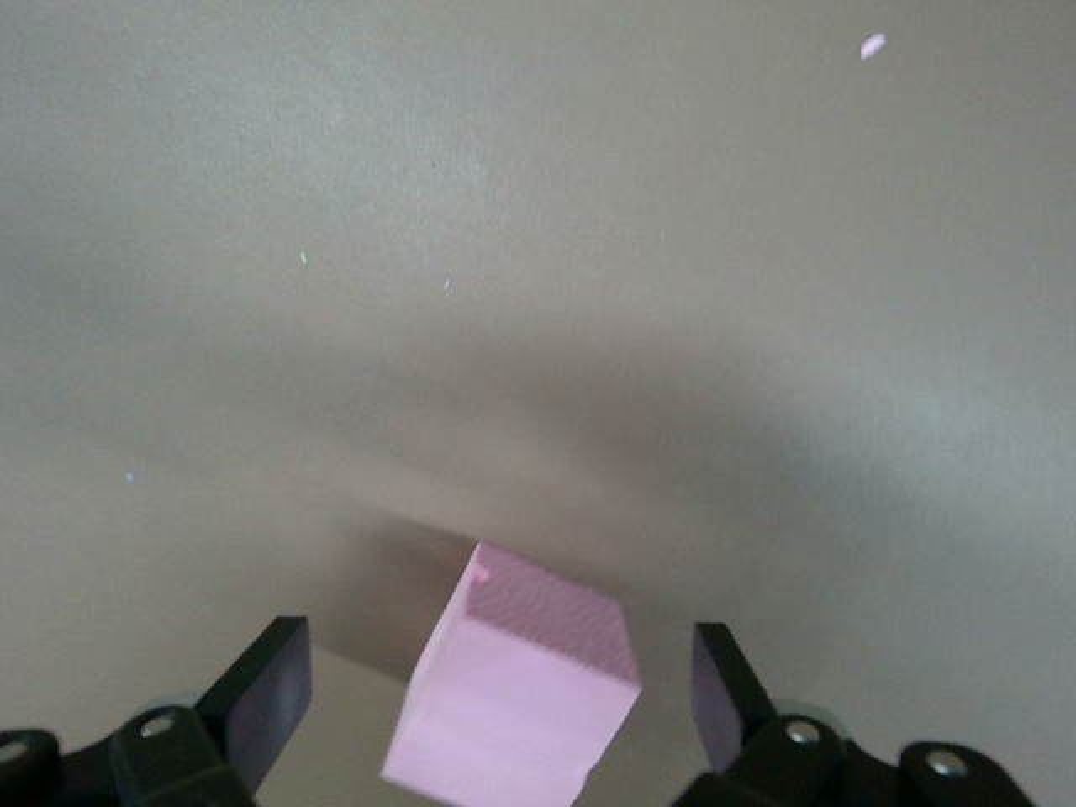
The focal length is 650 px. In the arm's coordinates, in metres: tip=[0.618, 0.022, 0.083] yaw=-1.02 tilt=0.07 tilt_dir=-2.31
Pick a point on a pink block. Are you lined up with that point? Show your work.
Pink block: at (525, 688)
Spot straight below the gripper: (512, 537)
Error right in the picture ≈ 0.005 m
Error up in the picture ≈ -0.028 m
Picture right, in the arm's axes = (cos(yaw), sin(yaw)) = (cos(-1.02), sin(-1.02)) = (0.523, -0.852)
Picture up, in the arm's axes = (-sin(yaw), cos(yaw)) = (0.852, 0.523)
Move = error right × picture right + error up × picture up = 0.005 × (0.523, -0.852) + (-0.028) × (0.852, 0.523) = (-0.021, -0.019) m
Target = tip + move = (0.618, 0.022) + (-0.021, -0.019) = (0.597, 0.003) m
Distance to move = √((-0.021)² + (-0.019)²) = 0.028 m
Lined up (within 0.02 m)? 0.028 ≥ 0.02, so no
